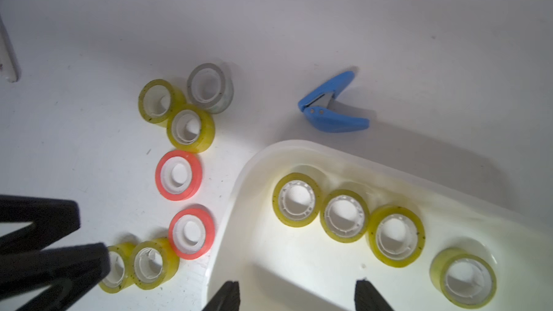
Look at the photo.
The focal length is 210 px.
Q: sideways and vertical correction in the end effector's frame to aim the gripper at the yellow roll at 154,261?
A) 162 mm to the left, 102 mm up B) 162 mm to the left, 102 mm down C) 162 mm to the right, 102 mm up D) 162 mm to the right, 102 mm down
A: B
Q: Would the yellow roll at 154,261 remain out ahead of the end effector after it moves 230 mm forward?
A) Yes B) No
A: B
